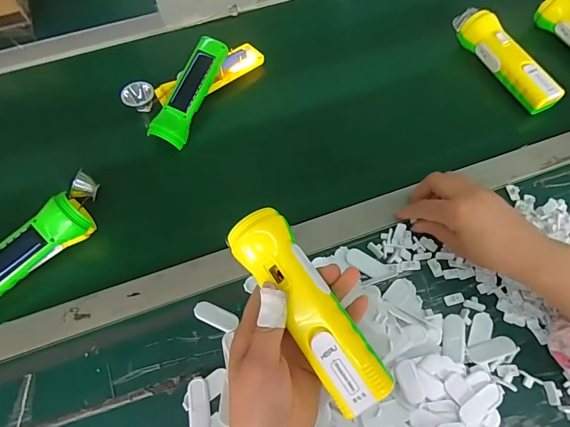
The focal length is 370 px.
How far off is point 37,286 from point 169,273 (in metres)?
0.154

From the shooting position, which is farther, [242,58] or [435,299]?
[242,58]

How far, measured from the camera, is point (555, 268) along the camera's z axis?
0.324 metres

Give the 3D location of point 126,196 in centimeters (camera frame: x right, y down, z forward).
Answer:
(-21.9, -2.3, 51.4)

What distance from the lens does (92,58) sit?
2.178 ft

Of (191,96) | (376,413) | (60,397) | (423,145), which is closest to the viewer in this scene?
(376,413)

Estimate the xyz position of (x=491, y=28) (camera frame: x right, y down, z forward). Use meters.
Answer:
(0.288, -0.258, 0.519)

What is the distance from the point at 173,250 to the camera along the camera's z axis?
0.565 m

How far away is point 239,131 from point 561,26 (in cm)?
50.9

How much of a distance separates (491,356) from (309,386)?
20.1 centimetres

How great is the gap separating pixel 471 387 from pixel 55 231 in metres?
0.449

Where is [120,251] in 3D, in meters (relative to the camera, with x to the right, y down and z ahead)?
(-0.222, 0.051, 0.501)

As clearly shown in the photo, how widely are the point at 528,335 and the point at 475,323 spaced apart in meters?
0.050

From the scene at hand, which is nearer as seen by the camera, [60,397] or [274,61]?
[60,397]

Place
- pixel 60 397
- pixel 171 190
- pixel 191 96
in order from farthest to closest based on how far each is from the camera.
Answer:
pixel 171 190
pixel 191 96
pixel 60 397

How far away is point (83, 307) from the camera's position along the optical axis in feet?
1.320

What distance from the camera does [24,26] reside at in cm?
59.1

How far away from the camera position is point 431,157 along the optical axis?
0.647 m

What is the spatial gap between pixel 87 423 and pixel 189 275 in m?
0.166

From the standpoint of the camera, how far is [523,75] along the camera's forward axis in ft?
1.620

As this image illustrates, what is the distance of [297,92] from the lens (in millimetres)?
673

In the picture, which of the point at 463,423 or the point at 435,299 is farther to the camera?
the point at 435,299

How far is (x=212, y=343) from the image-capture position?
1.255 feet
